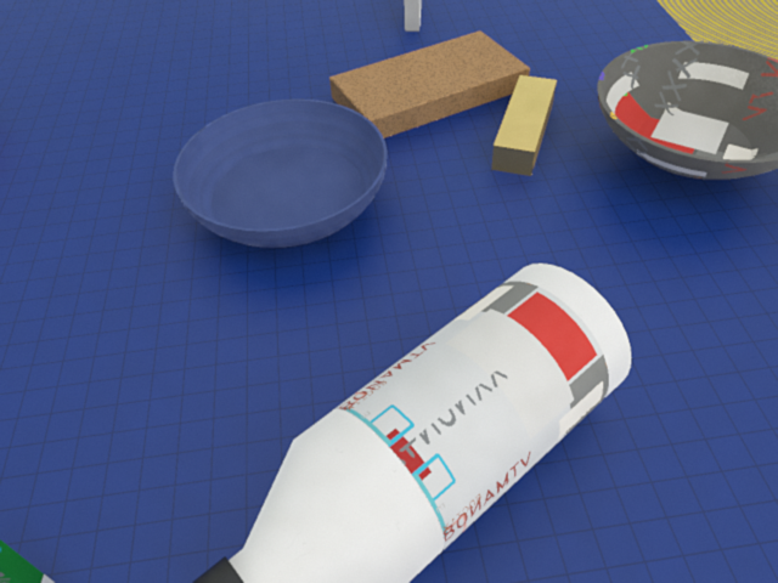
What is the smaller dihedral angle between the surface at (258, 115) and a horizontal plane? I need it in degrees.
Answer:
74
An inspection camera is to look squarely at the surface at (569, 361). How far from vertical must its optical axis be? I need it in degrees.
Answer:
40
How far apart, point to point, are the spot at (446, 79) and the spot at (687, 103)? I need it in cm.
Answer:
16.4
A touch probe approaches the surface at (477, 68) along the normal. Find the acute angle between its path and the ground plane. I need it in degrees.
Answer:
90
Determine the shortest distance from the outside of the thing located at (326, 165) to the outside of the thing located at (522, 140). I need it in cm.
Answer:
6.9
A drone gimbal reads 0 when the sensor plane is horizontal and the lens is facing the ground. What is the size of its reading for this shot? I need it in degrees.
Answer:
42
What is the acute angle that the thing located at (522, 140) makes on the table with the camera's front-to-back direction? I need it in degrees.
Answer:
21
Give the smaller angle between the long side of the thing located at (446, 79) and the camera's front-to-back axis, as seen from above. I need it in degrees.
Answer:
65
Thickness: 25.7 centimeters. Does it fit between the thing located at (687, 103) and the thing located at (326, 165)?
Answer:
No
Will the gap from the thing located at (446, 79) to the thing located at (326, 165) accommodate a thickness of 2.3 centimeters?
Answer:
No
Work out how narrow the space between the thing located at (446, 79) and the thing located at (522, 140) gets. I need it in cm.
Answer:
0.7
